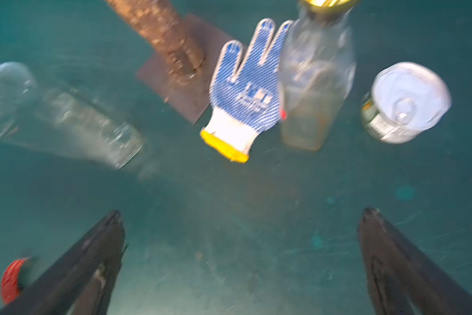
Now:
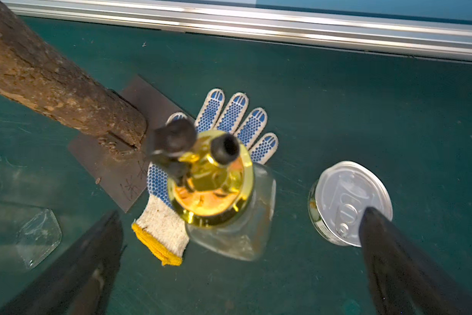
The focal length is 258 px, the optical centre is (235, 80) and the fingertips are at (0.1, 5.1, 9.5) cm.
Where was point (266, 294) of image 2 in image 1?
[326, 181]
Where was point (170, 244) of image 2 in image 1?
[236, 144]
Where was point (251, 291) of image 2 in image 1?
[311, 180]
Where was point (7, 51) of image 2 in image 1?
out of view
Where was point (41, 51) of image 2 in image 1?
out of view
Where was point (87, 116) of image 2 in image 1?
[165, 27]
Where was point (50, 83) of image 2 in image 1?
out of view
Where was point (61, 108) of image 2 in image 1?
[147, 15]
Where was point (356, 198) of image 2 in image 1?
[414, 94]
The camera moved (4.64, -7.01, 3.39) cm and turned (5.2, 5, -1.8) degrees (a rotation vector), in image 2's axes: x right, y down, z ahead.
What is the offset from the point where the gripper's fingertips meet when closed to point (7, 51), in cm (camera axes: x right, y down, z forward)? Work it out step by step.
Same point in image 1: out of view, so can't triangulate
Estimated depth ≈ 18.1 cm
Right of the camera ≈ -16.1 cm
Down from the camera ≈ -1.8 cm
Offset = (right, down, depth) − fingertips = (-16.1, -1.8, 18.1) − (0.1, 5.1, 9.5) = (-16.2, -6.9, 8.6) cm
Would the fingertips close on that exact spot? no
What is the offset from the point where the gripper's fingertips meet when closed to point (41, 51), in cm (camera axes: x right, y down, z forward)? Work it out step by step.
Same point in image 1: out of view, so can't triangulate
Estimated depth ≈ 20.8 cm
Right of the camera ≈ -15.7 cm
Down from the camera ≈ -2.1 cm
Offset = (right, down, depth) − fingertips = (-15.7, -2.1, 20.8) − (0.1, 5.1, 9.5) = (-15.8, -7.2, 11.3) cm
Would the fingertips close on that exact spot? no
